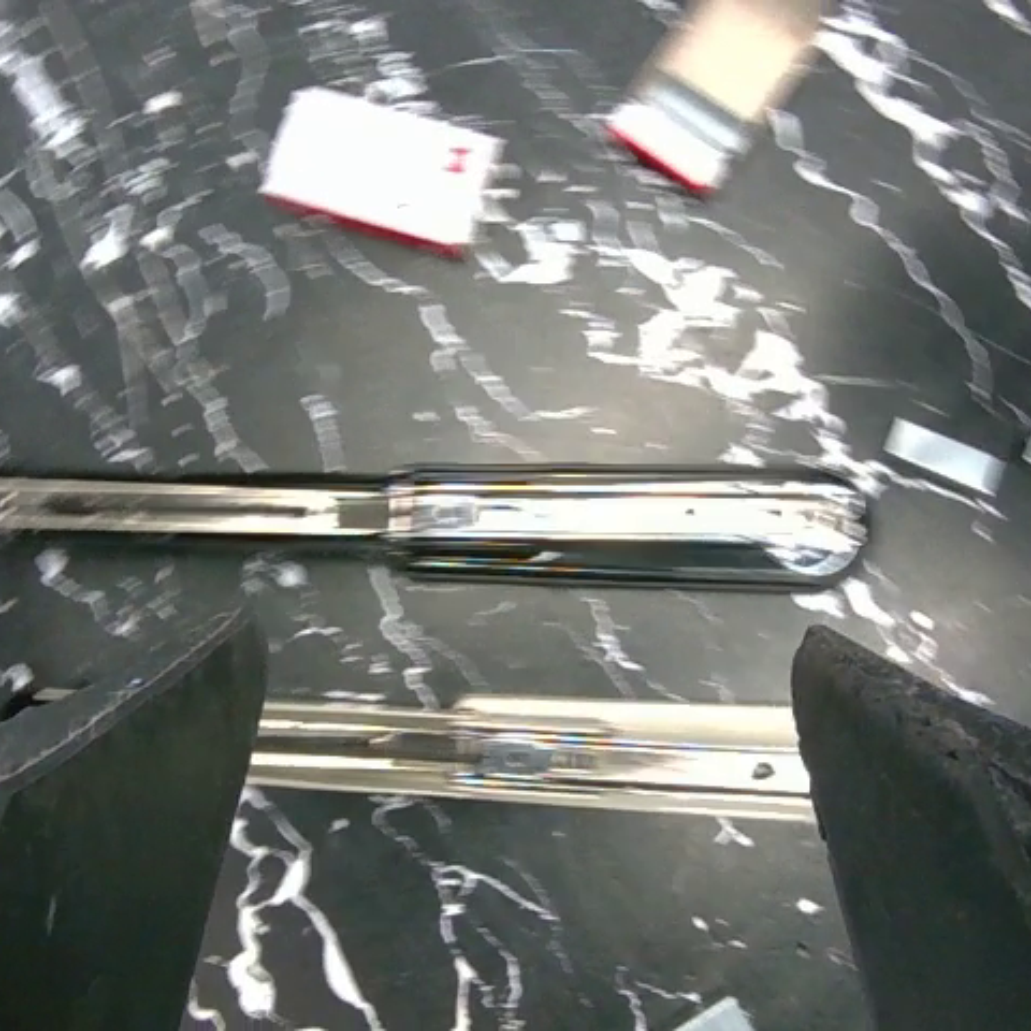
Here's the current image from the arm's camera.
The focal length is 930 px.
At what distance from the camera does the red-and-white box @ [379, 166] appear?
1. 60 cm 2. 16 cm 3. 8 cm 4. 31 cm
4

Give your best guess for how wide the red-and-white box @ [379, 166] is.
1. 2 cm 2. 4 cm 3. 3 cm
2

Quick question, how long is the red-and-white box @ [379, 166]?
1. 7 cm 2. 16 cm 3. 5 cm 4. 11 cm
1

